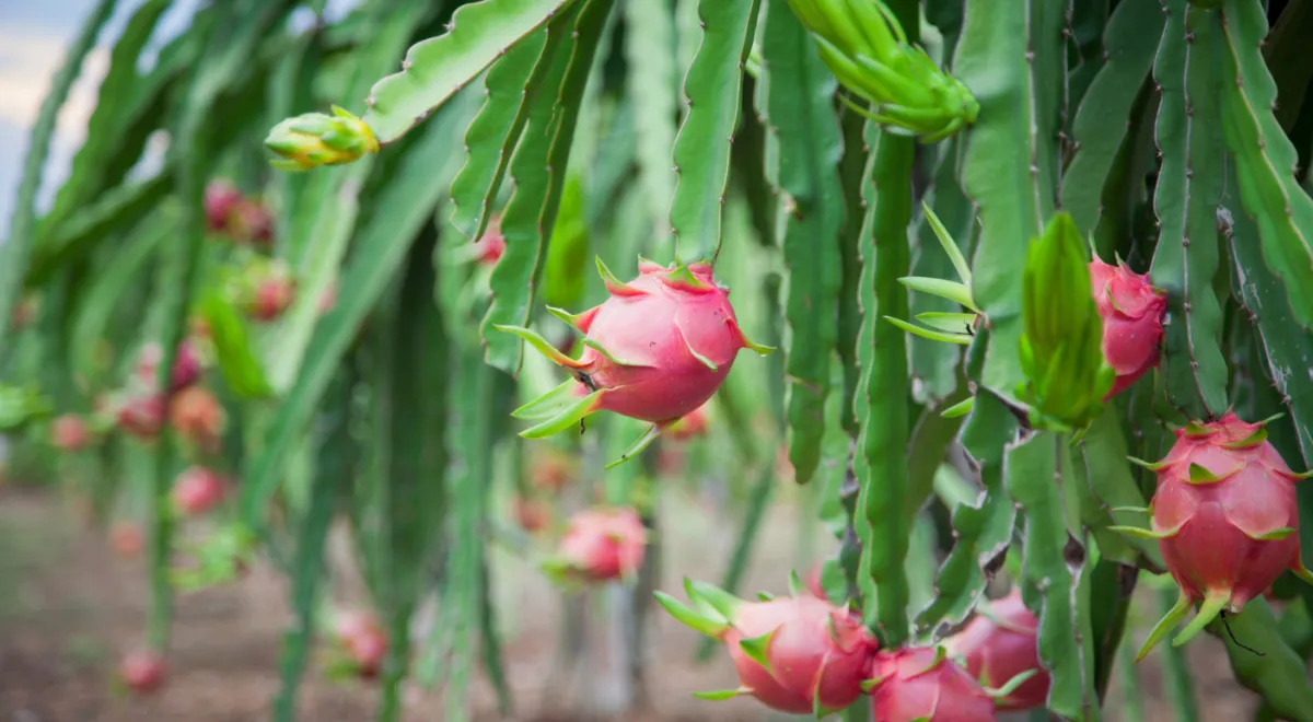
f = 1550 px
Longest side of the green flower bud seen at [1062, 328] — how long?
11.0 centimetres
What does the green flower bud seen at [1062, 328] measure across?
4.1 centimetres
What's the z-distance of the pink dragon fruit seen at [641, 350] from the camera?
89.8 centimetres
